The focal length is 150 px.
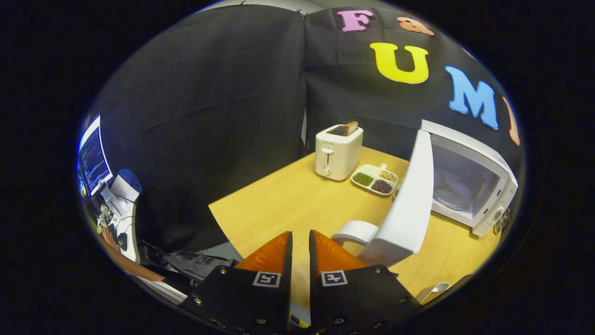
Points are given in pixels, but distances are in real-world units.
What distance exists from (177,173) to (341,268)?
2.666 ft

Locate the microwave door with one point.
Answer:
(409, 204)

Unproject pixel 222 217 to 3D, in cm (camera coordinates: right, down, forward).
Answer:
(-23.3, 14.9, 39.0)

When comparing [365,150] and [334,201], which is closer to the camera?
[334,201]

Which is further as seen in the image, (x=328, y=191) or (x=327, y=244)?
(x=328, y=191)

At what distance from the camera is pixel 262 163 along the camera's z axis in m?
0.908

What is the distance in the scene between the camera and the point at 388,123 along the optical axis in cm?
66.7

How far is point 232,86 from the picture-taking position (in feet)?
1.863

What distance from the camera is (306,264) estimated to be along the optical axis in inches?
10.43

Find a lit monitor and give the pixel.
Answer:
(93,160)

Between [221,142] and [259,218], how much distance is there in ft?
1.698

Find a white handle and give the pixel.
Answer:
(355, 231)

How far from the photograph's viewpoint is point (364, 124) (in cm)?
76.8

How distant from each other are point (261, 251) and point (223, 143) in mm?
734

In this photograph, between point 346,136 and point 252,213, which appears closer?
point 252,213

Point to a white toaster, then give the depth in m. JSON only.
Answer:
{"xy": [338, 152], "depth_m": 0.456}

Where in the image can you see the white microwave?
[469, 186]

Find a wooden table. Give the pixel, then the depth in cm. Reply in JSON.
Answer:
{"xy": [288, 200], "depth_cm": 45.7}

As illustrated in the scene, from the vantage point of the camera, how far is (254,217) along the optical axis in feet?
1.301

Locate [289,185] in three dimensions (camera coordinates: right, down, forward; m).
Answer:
(-0.042, 0.049, 0.525)

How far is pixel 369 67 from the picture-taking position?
21.90 inches

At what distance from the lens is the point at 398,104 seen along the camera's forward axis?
576 millimetres

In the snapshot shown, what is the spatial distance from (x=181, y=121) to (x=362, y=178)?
81.1cm
